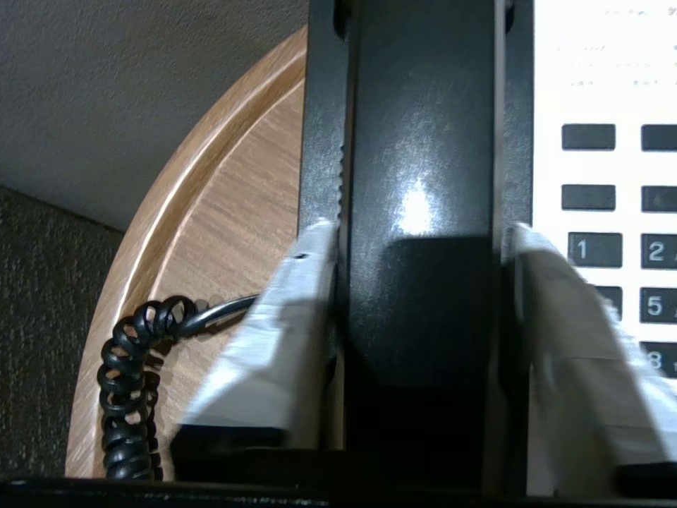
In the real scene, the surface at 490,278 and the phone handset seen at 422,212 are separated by 0.7 in, point to point.
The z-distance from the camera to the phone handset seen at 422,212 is 3.7 in.
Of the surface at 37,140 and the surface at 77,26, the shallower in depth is the surface at 77,26.
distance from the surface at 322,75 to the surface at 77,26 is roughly 8.6 in
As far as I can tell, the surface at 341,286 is 3.8 in from the camera.
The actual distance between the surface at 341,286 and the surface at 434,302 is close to 0.8 in.
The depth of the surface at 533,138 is 5.2 in.
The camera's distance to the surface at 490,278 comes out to 3.5 in.
